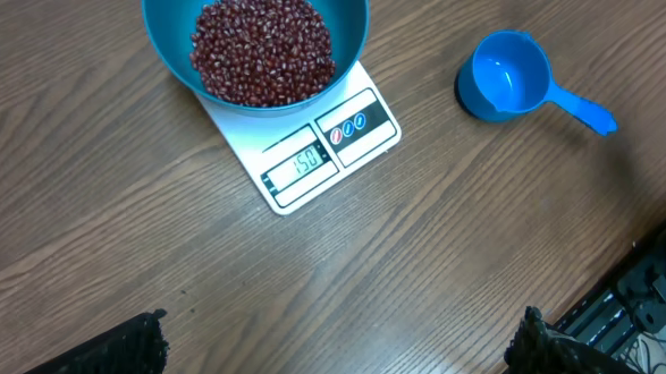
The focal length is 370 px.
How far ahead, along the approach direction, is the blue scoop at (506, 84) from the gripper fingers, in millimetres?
357mm.
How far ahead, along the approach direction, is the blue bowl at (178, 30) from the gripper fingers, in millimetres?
269mm.
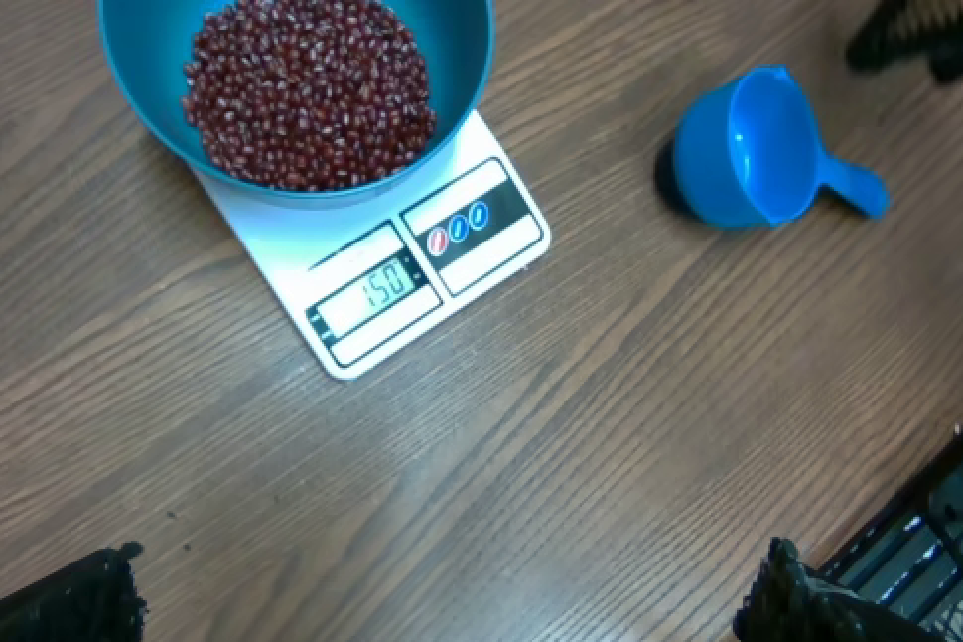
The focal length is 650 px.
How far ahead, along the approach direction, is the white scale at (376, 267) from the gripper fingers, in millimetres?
271mm.
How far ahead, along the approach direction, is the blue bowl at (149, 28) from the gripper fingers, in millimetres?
263mm.
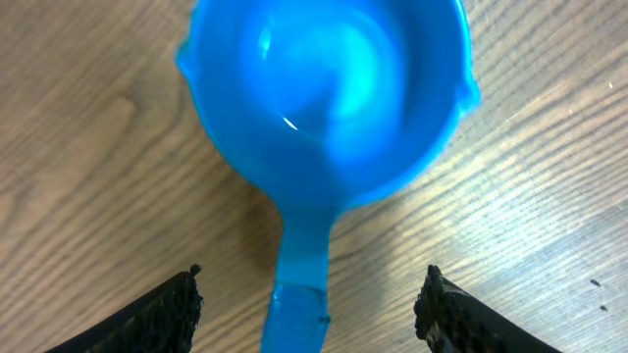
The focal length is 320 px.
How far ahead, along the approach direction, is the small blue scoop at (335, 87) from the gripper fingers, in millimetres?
70mm.
